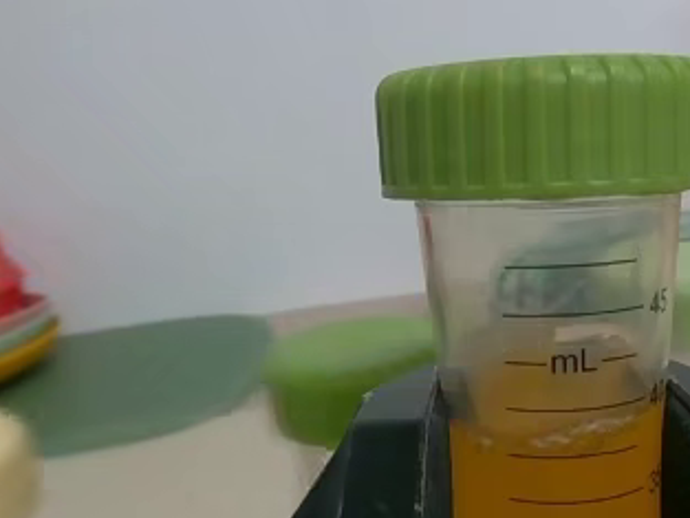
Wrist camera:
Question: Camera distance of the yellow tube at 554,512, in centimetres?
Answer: 9 centimetres

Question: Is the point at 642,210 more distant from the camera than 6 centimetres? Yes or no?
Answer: Yes

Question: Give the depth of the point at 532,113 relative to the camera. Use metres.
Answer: 0.08 metres

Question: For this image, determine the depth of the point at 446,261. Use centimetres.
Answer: 9 centimetres

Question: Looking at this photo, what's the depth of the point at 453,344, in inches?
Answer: 4 inches

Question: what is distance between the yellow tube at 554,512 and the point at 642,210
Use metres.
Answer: 0.03 metres

